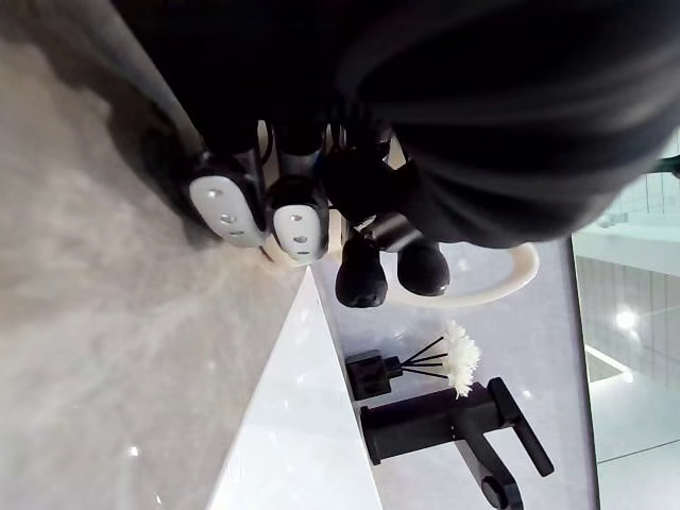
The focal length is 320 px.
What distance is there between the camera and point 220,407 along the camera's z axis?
103 mm

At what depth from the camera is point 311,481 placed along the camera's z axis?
285 mm

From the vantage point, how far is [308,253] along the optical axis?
111mm

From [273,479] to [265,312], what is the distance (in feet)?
0.64

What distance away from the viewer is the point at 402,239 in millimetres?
94

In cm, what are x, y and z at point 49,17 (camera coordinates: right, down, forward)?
(-6.2, -5.2, 6.3)

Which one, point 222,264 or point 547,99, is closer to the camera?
point 547,99

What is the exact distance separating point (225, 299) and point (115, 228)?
50mm

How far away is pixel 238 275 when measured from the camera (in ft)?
0.43

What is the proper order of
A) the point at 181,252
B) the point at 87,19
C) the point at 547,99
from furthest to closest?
the point at 181,252, the point at 87,19, the point at 547,99

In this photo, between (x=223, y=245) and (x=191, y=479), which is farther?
(x=223, y=245)

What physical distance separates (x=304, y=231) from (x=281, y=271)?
9.6 cm

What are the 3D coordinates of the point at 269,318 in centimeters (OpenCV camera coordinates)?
(-4.1, 2.5, 15.9)

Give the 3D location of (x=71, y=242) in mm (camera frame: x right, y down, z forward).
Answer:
(-56, -5, 63)

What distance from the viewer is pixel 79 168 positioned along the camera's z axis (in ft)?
0.23

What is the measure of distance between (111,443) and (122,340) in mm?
20

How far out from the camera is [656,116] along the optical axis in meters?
0.05

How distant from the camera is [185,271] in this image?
0.10 metres

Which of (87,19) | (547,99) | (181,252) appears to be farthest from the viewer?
(181,252)

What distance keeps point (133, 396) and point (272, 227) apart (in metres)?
0.05

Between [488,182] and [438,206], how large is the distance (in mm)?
14

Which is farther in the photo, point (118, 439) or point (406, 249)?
point (406, 249)

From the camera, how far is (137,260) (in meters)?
0.08
